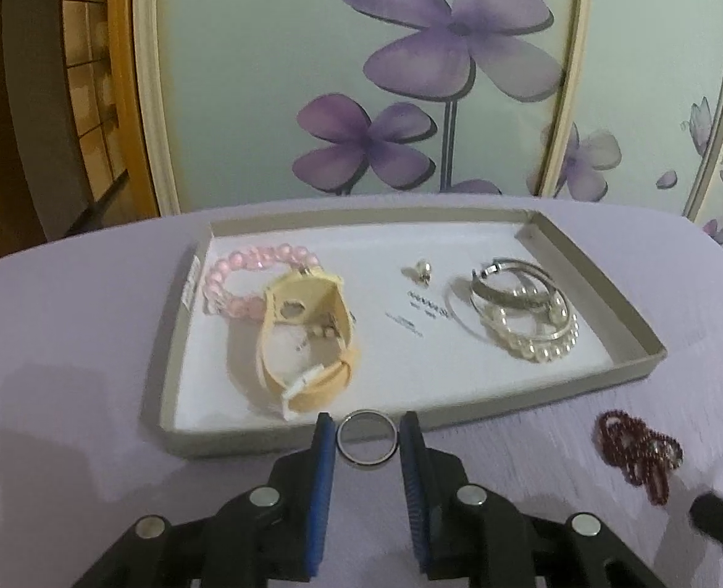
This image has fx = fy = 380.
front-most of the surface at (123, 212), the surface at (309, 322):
The surface at (309, 322).
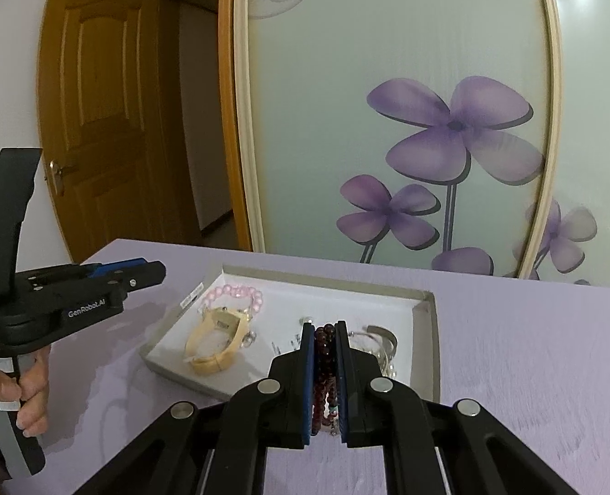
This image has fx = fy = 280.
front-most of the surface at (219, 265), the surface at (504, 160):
The surface at (219, 265).
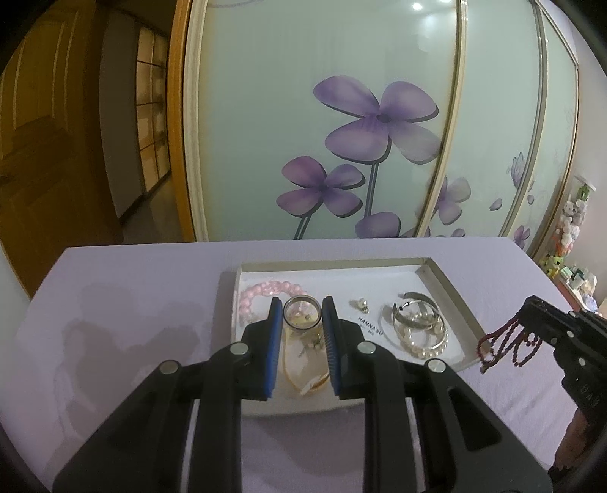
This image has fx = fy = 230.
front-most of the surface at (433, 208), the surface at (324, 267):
The surface at (324, 267).
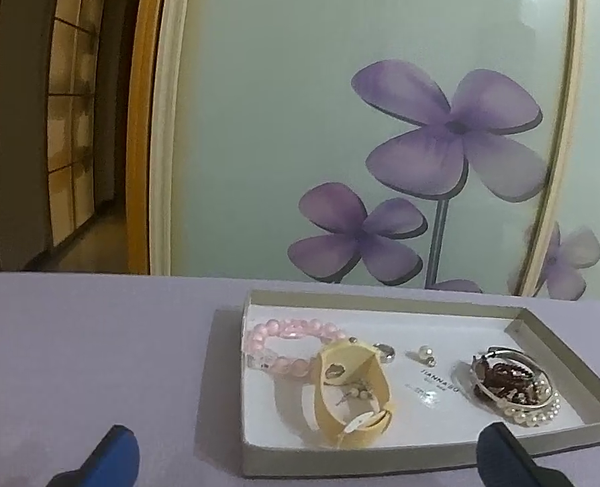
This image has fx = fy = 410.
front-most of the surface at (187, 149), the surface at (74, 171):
The surface at (187, 149).
